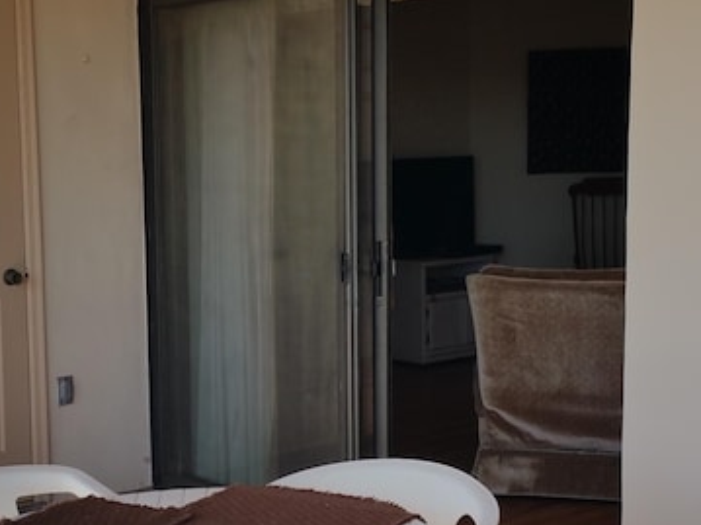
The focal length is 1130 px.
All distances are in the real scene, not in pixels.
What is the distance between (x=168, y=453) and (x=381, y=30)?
214cm

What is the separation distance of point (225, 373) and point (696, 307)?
2169mm

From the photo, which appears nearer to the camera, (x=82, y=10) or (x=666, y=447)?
(x=666, y=447)

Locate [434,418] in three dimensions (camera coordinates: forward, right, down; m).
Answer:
(5.79, 0.42, 0.79)

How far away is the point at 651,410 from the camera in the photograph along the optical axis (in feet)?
9.88

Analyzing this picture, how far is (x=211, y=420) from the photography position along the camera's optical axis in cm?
464

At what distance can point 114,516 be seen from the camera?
2164 millimetres

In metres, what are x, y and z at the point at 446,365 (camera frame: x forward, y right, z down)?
(7.11, 0.59, 0.65)

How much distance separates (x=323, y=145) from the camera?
3.96 m

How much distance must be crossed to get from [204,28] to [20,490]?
2.37 m

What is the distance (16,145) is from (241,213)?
0.96 meters

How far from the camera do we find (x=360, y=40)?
3797mm

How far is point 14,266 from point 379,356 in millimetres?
1594

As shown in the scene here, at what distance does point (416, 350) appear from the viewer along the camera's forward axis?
7.09 m

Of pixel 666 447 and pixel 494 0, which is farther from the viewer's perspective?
pixel 494 0

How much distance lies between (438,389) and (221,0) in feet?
9.64

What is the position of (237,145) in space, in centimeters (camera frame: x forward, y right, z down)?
(435, -44, -45)

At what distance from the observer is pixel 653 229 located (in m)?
2.96

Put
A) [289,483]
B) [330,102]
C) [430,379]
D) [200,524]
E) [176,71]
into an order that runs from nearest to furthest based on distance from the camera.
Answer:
[200,524]
[289,483]
[330,102]
[176,71]
[430,379]

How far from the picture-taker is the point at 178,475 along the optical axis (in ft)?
15.8

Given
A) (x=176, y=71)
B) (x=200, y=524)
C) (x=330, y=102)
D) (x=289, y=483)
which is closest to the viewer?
(x=200, y=524)

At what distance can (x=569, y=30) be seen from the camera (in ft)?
24.4

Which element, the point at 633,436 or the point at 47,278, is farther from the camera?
the point at 47,278
